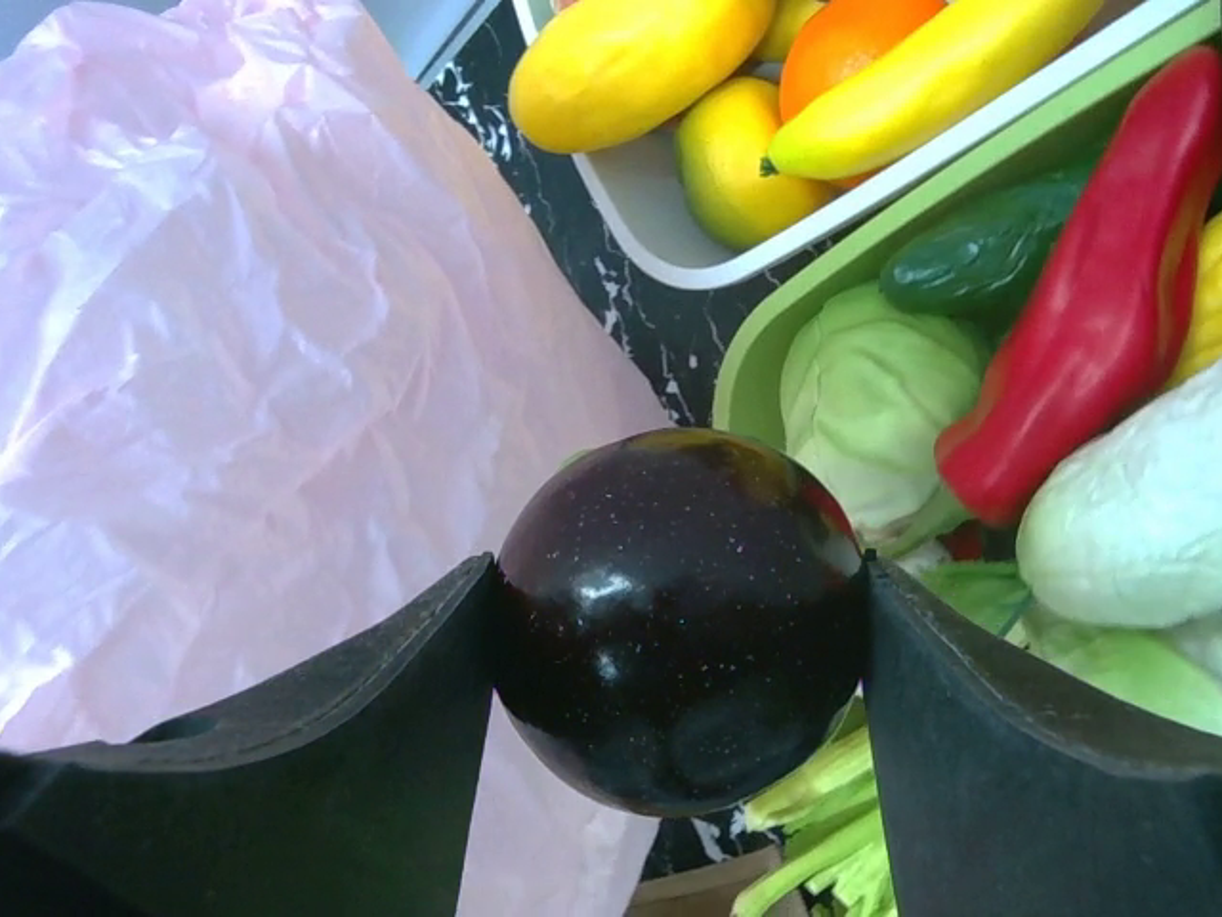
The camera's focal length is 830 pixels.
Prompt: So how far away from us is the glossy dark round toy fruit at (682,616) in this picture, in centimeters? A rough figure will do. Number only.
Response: 12

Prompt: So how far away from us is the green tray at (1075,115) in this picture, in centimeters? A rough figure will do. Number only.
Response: 25

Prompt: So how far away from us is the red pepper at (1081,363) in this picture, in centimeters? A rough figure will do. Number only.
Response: 22

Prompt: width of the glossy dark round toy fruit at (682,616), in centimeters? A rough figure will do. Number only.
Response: 6

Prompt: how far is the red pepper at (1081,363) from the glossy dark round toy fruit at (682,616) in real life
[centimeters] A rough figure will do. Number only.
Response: 16

